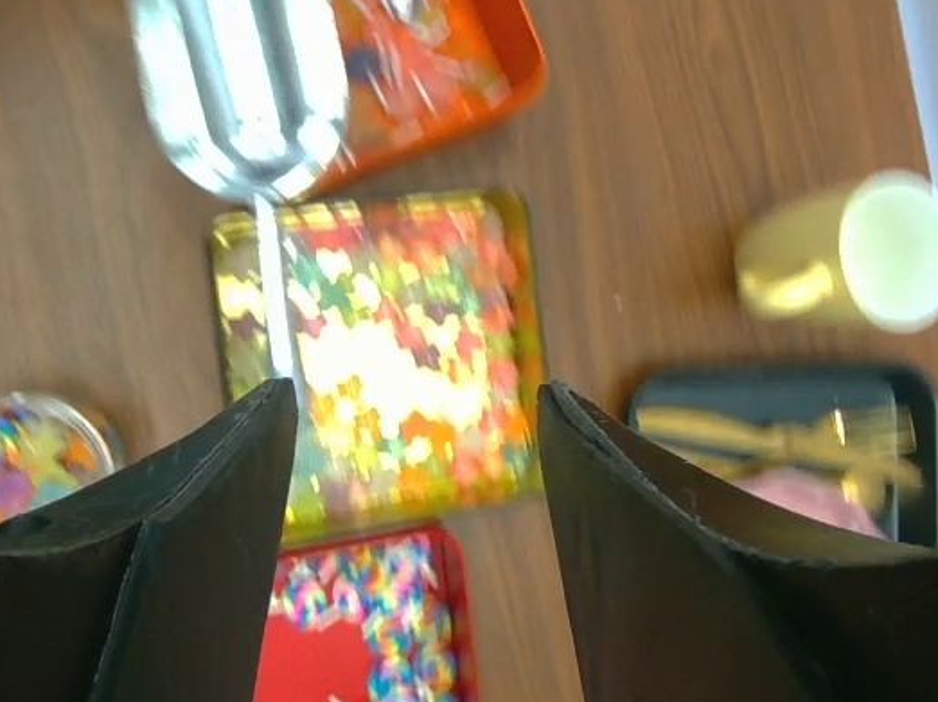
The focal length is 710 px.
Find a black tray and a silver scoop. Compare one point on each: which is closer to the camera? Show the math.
Black tray: pixel (784, 406), depth ≈ 47.6 cm
Silver scoop: pixel (230, 38), depth ≈ 22.1 cm
Depths: 22.1 < 47.6
Closer to the camera: silver scoop
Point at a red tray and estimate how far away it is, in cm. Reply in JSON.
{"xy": [371, 641], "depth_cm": 40.8}
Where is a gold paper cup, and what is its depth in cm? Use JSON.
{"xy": [854, 248], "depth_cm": 37.2}
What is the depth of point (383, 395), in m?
0.409
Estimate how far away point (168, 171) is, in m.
0.393
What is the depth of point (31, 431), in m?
0.335
